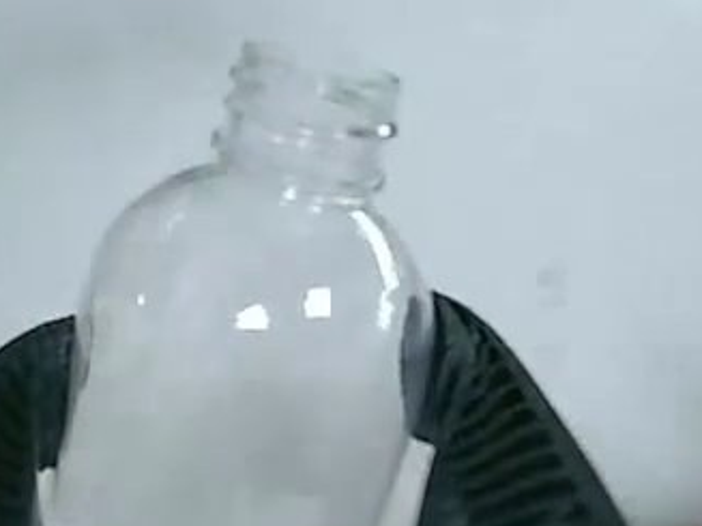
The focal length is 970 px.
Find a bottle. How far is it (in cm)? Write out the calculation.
Pixel: (258, 312)
Endpoints: (77, 369), (403, 419)
Span in the image = √((403 − 77)² + (419 − 369)²) = 330 px
Actual span ≈ 4.2 cm
Distance from the camera = focal length × actual span ÷ span in the image = 970 × 4.2 ÷ 330 = 12.3 cm
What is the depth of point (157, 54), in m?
0.45
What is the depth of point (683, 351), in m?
0.30
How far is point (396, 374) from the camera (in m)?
0.12
